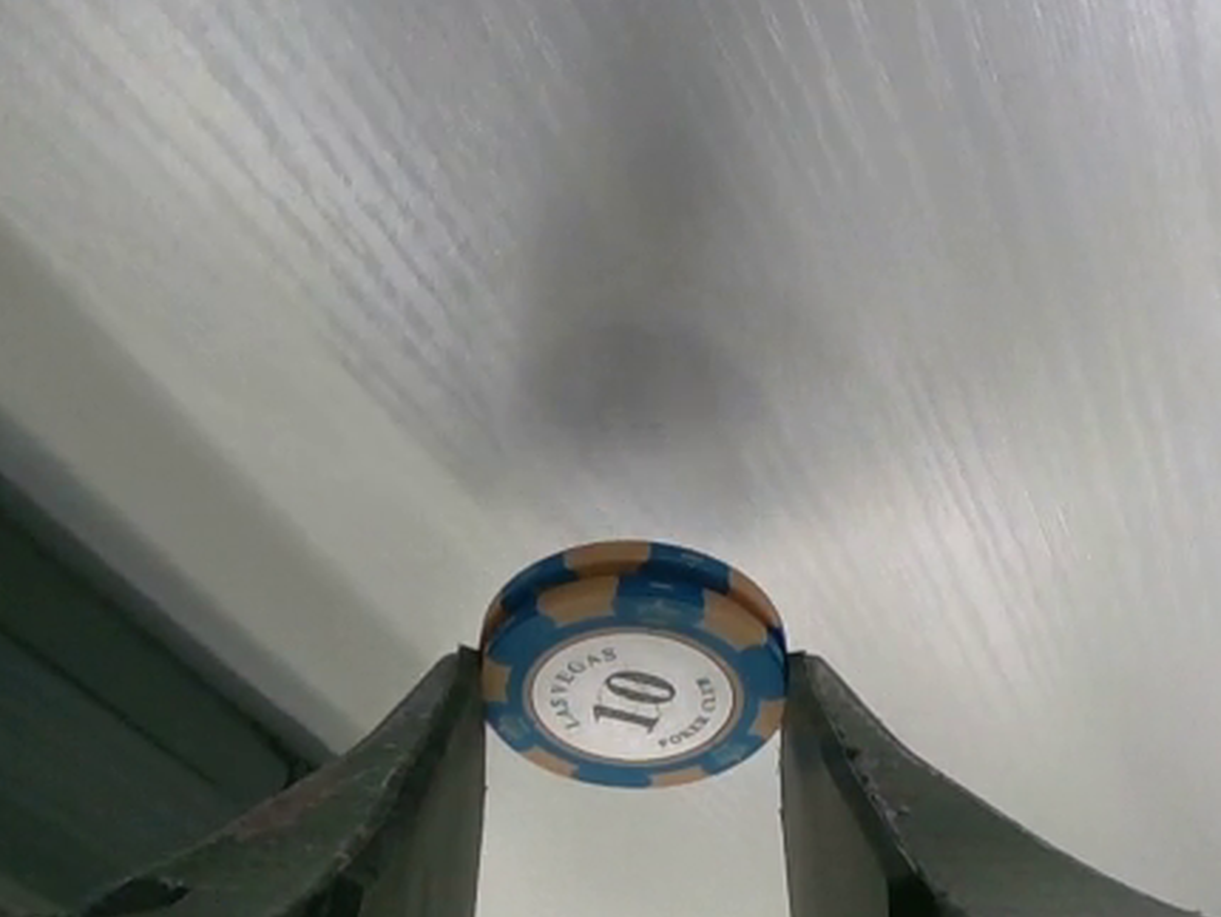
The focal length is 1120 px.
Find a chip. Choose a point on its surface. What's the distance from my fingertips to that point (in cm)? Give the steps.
Where the fingertips would meet: pixel (642, 675), depth ≈ 14.9 cm
Chip: pixel (628, 677), depth ≈ 13.2 cm
Forward = object depth − fingertip depth = 13.2 − 14.9 = -1.7 cm
Right of the fingertips ≈ -0.1 cm
Down from the fingertips ≈ -0.2 cm
Distance = √(forward² + right² + down²) = √((-1.7)² + (-0.1)² + (-0.2)²) = 1.7 cm
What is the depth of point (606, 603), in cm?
12.3
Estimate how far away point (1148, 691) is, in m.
0.19
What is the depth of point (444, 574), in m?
0.17
